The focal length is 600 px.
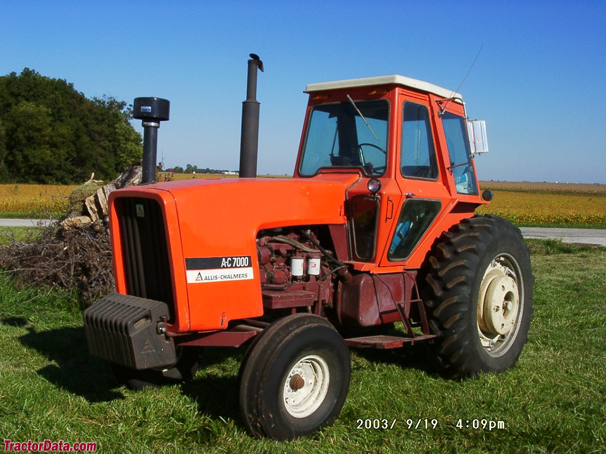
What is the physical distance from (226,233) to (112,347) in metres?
0.98

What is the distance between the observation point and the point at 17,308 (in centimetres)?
690

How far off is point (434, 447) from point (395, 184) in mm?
1977

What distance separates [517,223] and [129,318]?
2289 cm

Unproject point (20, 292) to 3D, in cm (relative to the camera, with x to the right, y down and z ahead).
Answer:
(-339, 78, 720)

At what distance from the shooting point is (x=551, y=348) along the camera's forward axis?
5770mm

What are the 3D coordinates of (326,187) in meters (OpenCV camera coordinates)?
(0.17, -0.30, 4.53)

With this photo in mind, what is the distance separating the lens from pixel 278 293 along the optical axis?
4.20m

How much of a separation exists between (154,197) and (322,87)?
210 centimetres

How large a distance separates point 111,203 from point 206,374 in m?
1.68

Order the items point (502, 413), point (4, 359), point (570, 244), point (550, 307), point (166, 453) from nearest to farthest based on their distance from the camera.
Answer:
point (166, 453) → point (502, 413) → point (4, 359) → point (550, 307) → point (570, 244)

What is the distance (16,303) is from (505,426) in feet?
18.5

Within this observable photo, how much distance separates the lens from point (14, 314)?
675 centimetres

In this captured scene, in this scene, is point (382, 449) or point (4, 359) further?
point (4, 359)

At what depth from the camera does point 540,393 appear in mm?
4512

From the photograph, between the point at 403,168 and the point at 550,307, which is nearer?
the point at 403,168

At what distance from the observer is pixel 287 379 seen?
375cm

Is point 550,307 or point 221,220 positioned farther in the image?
point 550,307

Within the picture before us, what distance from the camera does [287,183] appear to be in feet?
14.1

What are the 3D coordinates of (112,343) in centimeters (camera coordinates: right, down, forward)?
(-117, 72, 367)

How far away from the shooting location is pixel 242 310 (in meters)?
3.86

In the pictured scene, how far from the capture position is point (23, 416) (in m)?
3.89

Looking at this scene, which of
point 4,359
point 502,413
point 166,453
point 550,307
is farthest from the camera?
point 550,307
